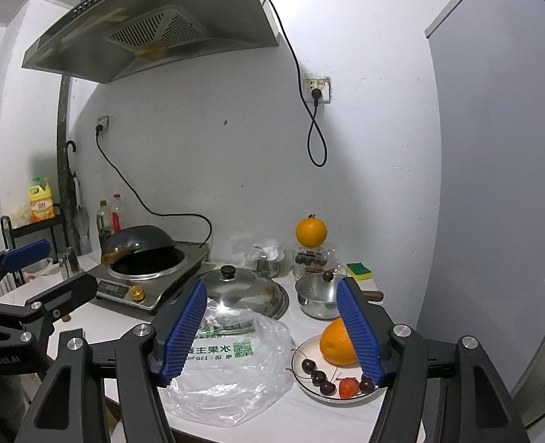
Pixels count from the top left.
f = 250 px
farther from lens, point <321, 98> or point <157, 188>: point <157, 188>
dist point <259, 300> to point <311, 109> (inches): 24.9
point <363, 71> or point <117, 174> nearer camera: point <363, 71>
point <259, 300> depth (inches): 24.4
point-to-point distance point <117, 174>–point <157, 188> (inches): 10.0
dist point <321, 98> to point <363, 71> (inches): 7.6
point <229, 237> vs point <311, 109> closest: point <311, 109>
